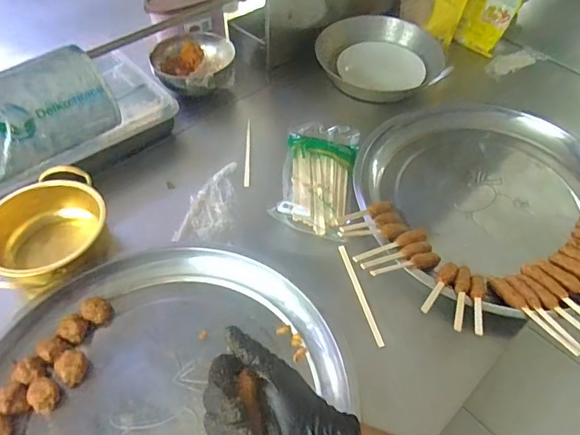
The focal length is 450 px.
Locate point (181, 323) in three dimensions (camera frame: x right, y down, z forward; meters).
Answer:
(-0.158, 0.154, 0.669)

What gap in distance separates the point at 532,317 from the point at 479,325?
0.12 m

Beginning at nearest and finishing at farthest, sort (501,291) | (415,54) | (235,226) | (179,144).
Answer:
(501,291)
(235,226)
(179,144)
(415,54)

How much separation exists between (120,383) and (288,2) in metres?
0.77

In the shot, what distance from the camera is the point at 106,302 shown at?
2.240ft

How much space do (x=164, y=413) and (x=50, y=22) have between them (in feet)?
3.65

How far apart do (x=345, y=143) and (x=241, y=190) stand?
23.2cm

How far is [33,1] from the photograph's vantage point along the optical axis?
1.20 m

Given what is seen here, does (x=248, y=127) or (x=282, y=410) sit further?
(x=248, y=127)

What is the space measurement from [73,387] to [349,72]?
2.632ft

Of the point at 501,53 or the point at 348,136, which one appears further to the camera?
the point at 501,53

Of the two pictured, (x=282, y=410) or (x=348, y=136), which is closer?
(x=282, y=410)

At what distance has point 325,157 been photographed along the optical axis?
0.87 m

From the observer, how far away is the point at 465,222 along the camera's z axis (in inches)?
31.71

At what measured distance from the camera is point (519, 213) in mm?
805

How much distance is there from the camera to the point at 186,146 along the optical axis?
0.89 metres

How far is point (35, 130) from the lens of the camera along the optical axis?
41.7cm

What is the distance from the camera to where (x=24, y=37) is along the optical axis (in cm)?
122.1

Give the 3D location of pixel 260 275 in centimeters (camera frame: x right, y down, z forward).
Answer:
(-4.4, 8.7, 68.0)

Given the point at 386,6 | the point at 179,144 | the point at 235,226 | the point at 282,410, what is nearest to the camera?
the point at 282,410

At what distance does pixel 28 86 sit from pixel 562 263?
0.75 m

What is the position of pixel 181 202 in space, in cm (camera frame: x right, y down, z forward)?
(-18.9, -2.7, 80.8)

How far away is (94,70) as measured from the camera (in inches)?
17.11
